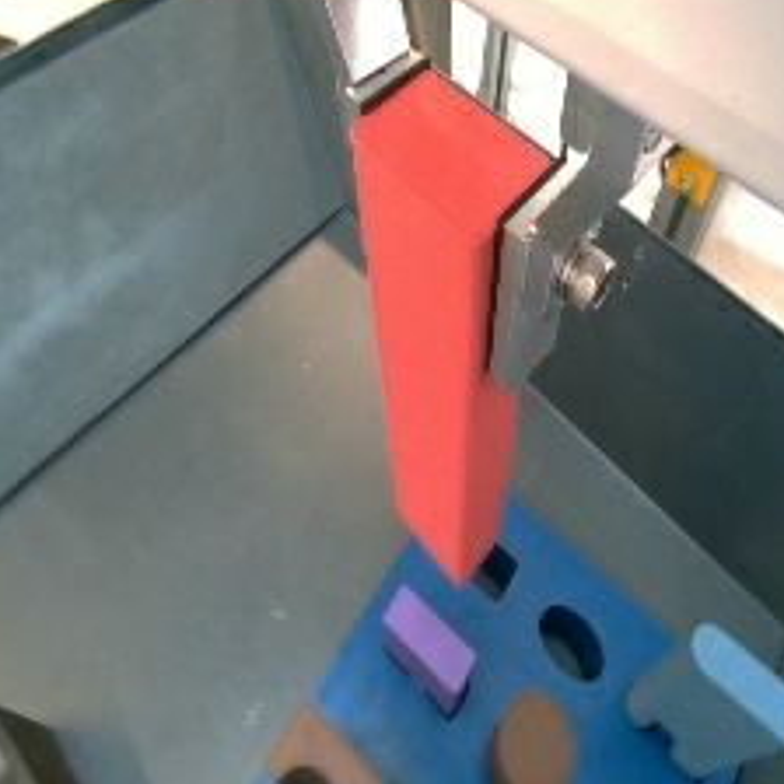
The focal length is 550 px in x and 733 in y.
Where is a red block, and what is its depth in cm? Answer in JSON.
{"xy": [435, 173], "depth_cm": 11.4}
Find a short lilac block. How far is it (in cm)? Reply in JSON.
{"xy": [421, 638], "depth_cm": 31.1}
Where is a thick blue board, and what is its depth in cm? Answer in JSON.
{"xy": [432, 768], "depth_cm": 32.9}
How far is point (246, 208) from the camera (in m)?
0.544
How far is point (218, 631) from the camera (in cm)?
40.9
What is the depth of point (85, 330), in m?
0.474
